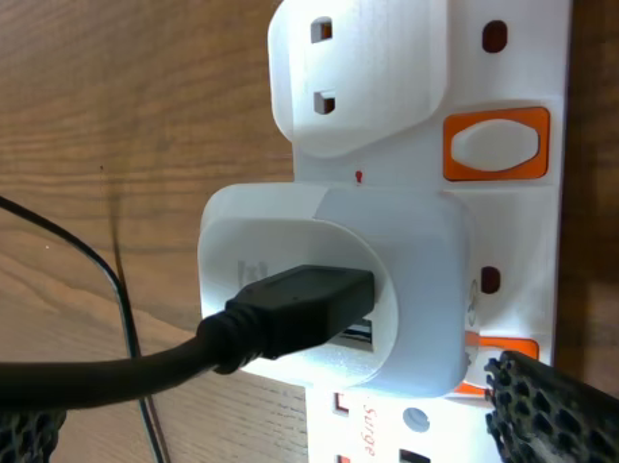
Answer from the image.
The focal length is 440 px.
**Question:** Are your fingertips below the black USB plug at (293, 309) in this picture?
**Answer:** yes

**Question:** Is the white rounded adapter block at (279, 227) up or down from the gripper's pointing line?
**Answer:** up

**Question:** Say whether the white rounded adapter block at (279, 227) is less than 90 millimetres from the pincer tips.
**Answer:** yes

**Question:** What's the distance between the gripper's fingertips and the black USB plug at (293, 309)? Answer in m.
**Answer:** 0.041

